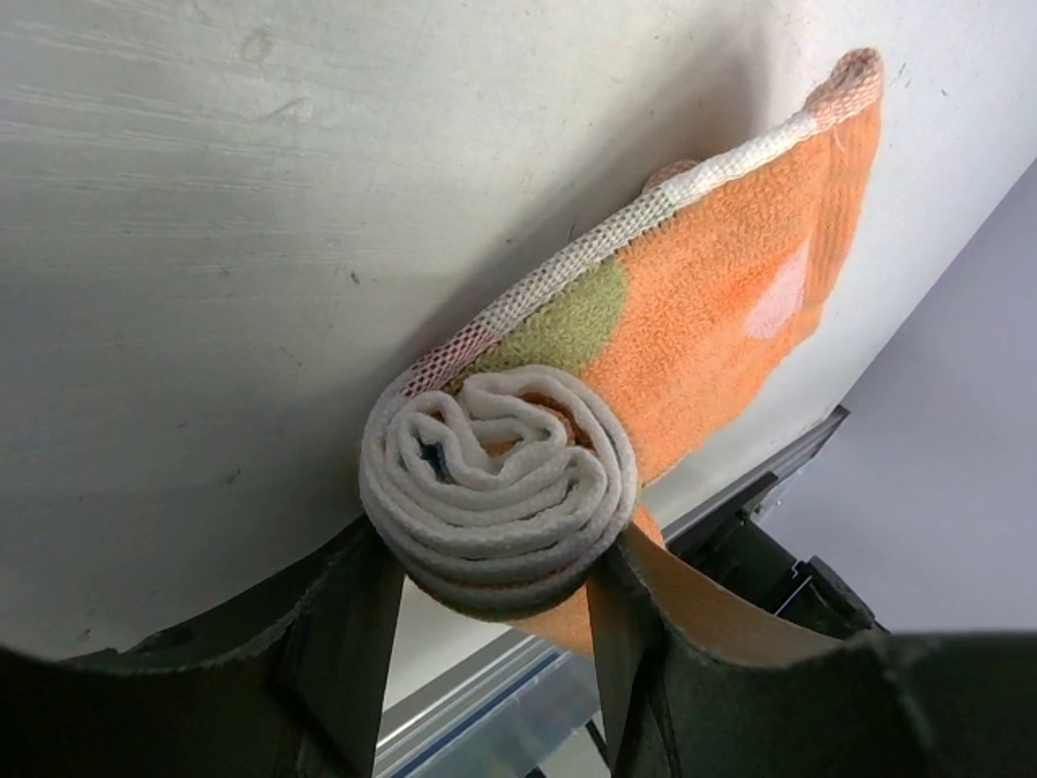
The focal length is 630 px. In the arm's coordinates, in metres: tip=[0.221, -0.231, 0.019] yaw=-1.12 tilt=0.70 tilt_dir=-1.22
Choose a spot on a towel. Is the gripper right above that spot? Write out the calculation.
Towel: at (509, 449)
Where the gripper would land: (457, 458)
Gap right in the picture ≈ -0.003 m
Gap up in the picture ≈ 0.037 m
Picture right, in the arm's axes = (cos(yaw), sin(yaw)) = (cos(-1.12), sin(-1.12)) = (0.436, -0.900)
Picture up, in the arm's axes = (-sin(yaw), cos(yaw)) = (0.900, 0.436)
Move = gap right × picture right + gap up × picture up = -0.003 × (0.436, -0.900) + 0.037 × (0.900, 0.436) = (0.032, 0.019) m
New position = tip + move = (0.221, -0.231) + (0.032, 0.019) = (0.253, -0.212) m
Distance to move = √(0.032² + 0.019²) = 0.037 m
Lined up (within 0.02 m)? 0.037 ≥ 0.02, so no
